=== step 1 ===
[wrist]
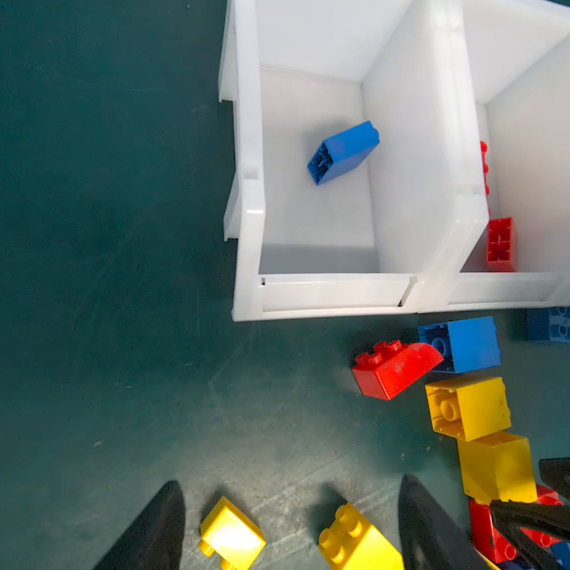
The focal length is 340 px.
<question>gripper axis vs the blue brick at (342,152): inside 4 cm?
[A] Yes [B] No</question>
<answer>B</answer>
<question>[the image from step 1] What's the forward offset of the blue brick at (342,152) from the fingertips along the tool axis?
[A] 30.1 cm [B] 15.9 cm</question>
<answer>B</answer>
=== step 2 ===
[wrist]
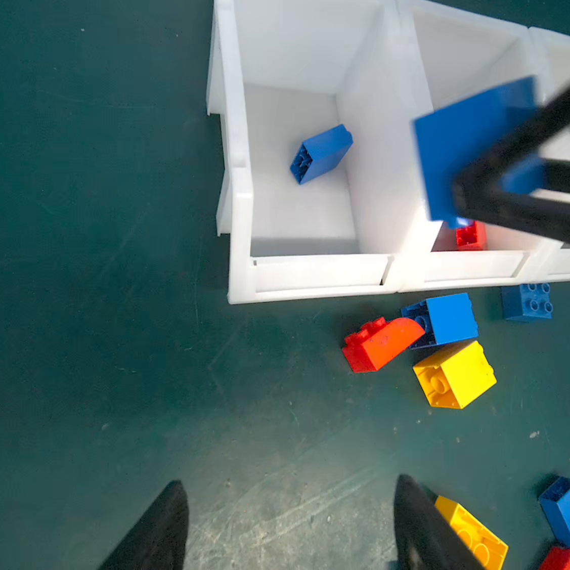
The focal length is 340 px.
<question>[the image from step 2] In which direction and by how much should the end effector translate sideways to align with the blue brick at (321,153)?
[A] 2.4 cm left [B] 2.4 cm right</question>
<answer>B</answer>
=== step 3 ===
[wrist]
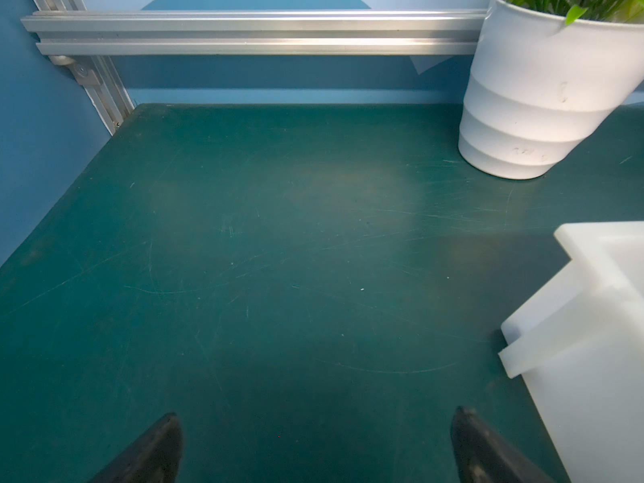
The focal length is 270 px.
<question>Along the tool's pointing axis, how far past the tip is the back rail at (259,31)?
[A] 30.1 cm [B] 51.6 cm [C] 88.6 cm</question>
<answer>A</answer>
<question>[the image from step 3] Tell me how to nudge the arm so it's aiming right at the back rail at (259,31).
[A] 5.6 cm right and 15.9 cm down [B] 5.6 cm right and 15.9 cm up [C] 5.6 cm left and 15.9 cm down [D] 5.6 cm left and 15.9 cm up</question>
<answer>D</answer>
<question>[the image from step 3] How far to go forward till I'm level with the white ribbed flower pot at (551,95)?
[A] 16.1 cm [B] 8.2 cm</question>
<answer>A</answer>
